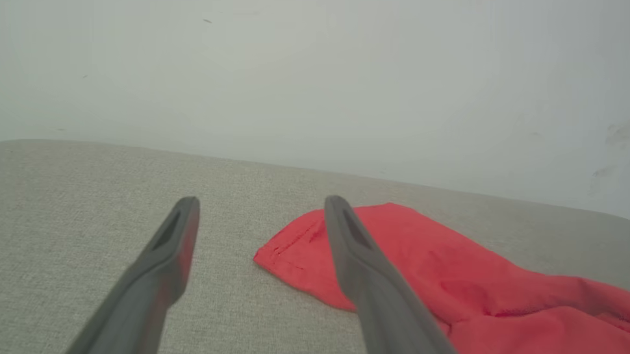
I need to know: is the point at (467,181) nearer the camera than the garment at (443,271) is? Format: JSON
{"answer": false}
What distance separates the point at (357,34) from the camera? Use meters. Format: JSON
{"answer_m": 0.540}
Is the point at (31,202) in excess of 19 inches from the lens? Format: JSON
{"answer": false}
